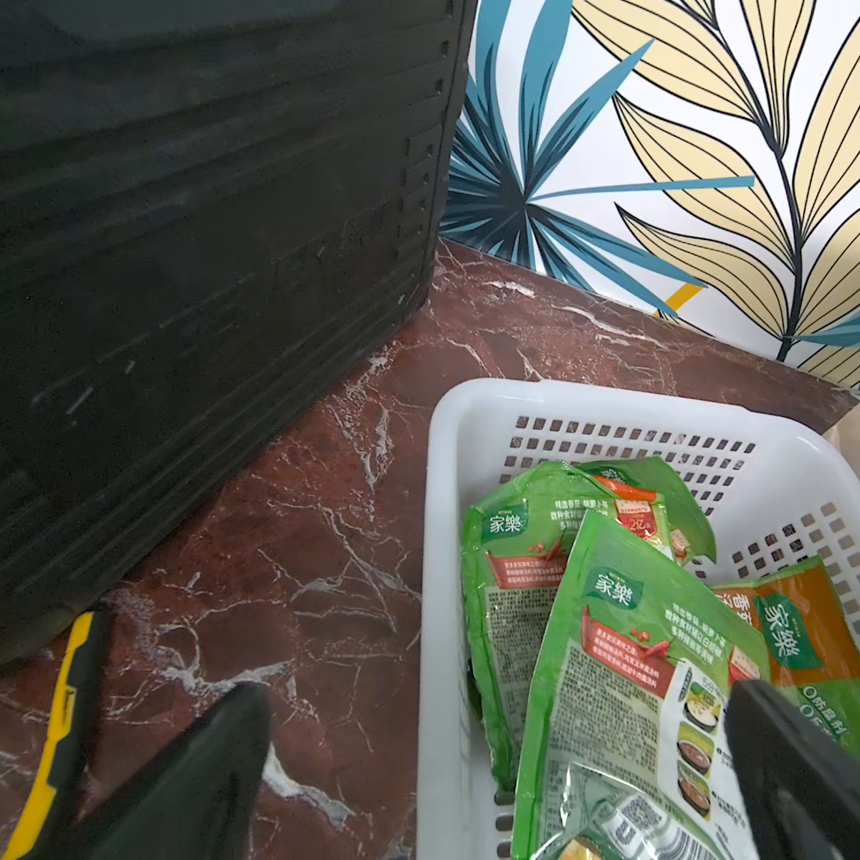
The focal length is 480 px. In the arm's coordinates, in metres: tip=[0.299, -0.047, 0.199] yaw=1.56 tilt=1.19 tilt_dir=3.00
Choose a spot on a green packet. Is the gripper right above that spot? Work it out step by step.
Green packet: at (629, 790)
Spot straight below the gripper: (419, 765)
Gap right in the picture ≈ 0.085 m
Gap up in the picture ≈ -0.002 m
Picture right, in the arm's axes = (cos(yaw), sin(yaw)) = (cos(1.56), sin(1.56)) = (0.011, 1.000)
Picture up, in the arm's axes = (-sin(yaw), cos(yaw)) = (-1.000, 0.011)
Move = gap right × picture right + gap up × picture up = 0.085 × (0.011, 1.000) + (-0.002) × (-1.000, 0.011) = (0.003, 0.085) m
Goal = tip + move = (0.299, -0.047) + (0.003, 0.085) = (0.302, 0.038) m
Distance to move = √(0.003² + 0.085²) = 0.085 m
Lined up (within 0.02 m)? 0.085 ≥ 0.02, so no
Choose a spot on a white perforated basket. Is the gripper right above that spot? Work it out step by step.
White perforated basket: at (782, 497)
Spot straight below the gripper: (419, 765)
Gap right in the picture ≈ 0.227 m
Gap up in the picture ≈ 0.150 m
Picture right, in the arm's axes = (cos(yaw), sin(yaw)) = (cos(1.56), sin(1.56)) = (0.011, 1.000)
Picture up, in the arm's axes = (-sin(yaw), cos(yaw)) = (-1.000, 0.011)
Move = gap right × picture right + gap up × picture up = 0.227 × (0.011, 1.000) + 0.150 × (-1.000, 0.011) = (-0.148, 0.229) m
Goal = tip + move = (0.299, -0.047) + (-0.148, 0.229) = (0.151, 0.182) m
Distance to move = √((-0.148)² + 0.229²) = 0.273 m
Lined up (within 0.02 m)? 0.273 ≥ 0.02, so no
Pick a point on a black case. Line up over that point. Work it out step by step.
Black case: at (127, 198)
Spot straight below the gripper: (419, 765)
Gap right in the picture ≈ -0.123 m
Gap up in the picture ≈ 0.131 m
Picture right, in the arm's axes = (cos(yaw), sin(yaw)) = (cos(1.56), sin(1.56)) = (0.011, 1.000)
Picture up, in the arm's axes = (-sin(yaw), cos(yaw)) = (-1.000, 0.011)
Move = gap right × picture right + gap up × picture up = -0.123 × (0.011, 1.000) + 0.131 × (-1.000, 0.011) = (-0.132, -0.122) m
Goal = tip + move = (0.299, -0.047) + (-0.132, -0.122) = (0.167, -0.169) m
Distance to move = √((-0.132)² + (-0.122)²) = 0.180 m
Lined up already (within 0.02 m)? 0.180 ≥ 0.02, so no
